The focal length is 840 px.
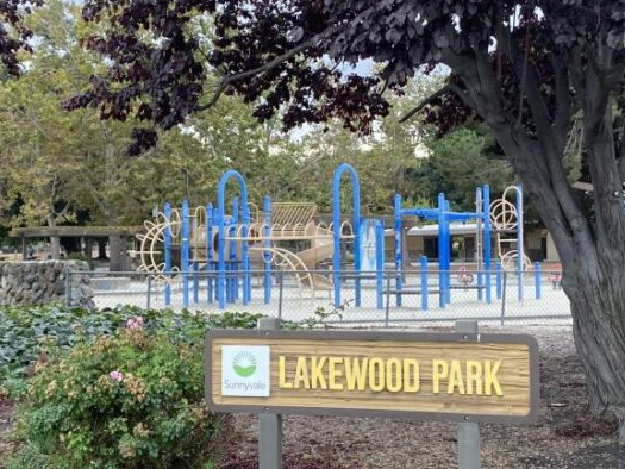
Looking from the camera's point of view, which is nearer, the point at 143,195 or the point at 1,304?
the point at 1,304

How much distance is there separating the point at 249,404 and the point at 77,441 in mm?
1248

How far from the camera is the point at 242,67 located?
768 cm

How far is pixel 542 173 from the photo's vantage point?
219 inches

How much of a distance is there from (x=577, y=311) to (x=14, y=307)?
7.68 meters

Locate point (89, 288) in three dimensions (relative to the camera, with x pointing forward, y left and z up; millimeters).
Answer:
(13853, 3707, -901)

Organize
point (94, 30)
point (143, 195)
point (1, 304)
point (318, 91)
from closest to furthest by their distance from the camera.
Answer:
point (318, 91)
point (1, 304)
point (94, 30)
point (143, 195)

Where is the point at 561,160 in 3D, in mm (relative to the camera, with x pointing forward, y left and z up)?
(5608, -1663, 498)

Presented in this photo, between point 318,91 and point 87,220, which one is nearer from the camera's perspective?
point 318,91

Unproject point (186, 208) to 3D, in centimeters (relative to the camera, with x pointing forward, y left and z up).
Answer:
(1927, 292, 59)

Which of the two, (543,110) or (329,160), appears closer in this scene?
(543,110)

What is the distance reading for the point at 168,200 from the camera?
29518mm

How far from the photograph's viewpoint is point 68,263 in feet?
43.5

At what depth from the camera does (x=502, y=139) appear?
5.64 metres

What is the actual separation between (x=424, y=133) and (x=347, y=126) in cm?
2755

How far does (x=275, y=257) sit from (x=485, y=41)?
606 inches

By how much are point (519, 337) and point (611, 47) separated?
8.74 feet

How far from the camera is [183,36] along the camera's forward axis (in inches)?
269

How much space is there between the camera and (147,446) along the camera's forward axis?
150 inches

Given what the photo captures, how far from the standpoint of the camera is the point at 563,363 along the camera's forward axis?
842 centimetres

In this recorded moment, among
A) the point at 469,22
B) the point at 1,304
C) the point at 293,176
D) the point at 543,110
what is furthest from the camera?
the point at 293,176

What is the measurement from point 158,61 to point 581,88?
10.5ft

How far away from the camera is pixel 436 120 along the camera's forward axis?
8.65 metres
